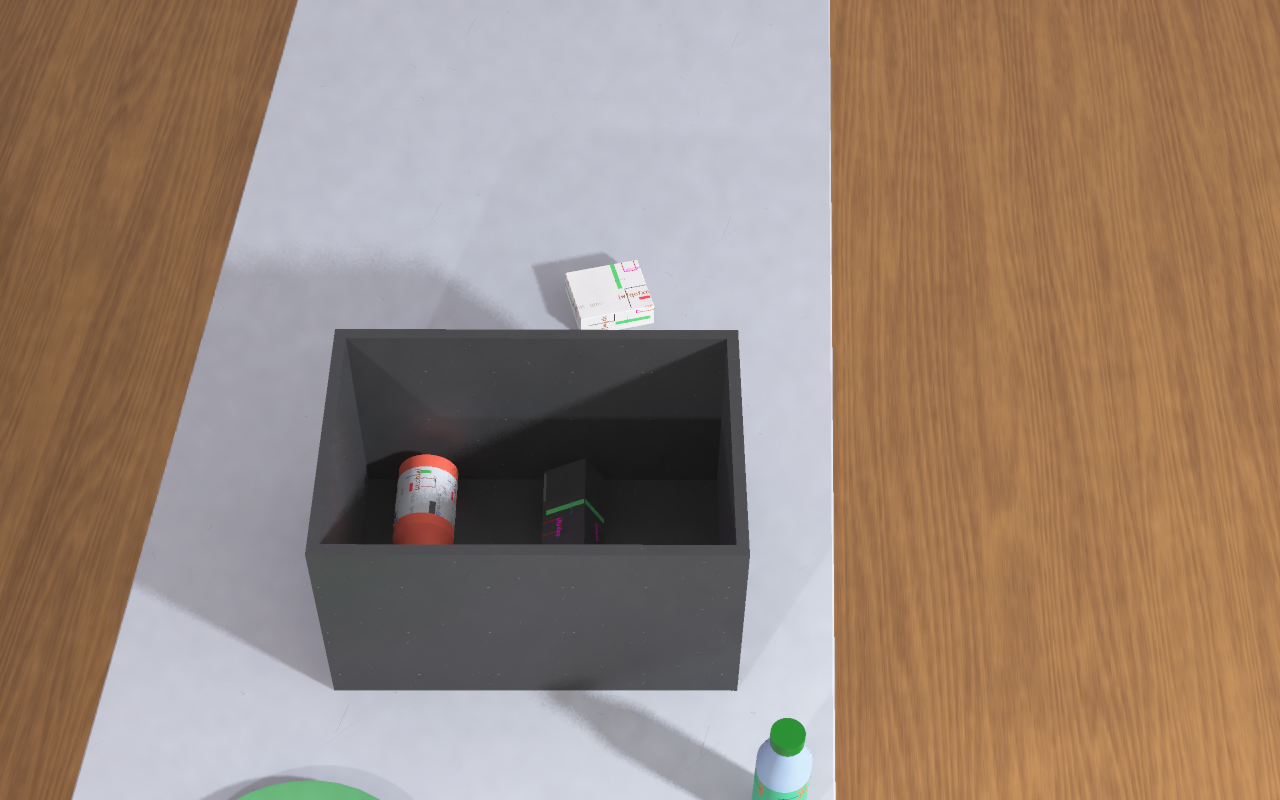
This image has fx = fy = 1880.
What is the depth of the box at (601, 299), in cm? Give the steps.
Actual size ≈ 8.5 cm
Edges: (571, 305), (647, 291)
Apparent size = √((647 − 571)² + (305 − 291)²) = 77 px
Distance = focal length × actual size / apparent size = 1880 × 8.5 / 77 = 207.5 cm
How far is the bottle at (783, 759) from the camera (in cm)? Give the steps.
Actual size ≈ 4.6 cm
Edges: (757, 757), (811, 763)
Apparent size = √((811 − 757)² + (763 − 757)²) = 54 px
Distance = focal length × actual size / apparent size = 1880 × 4.6 / 54 = 160.1 cm
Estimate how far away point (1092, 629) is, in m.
2.777
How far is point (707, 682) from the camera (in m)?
1.768
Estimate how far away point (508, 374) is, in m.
1.808
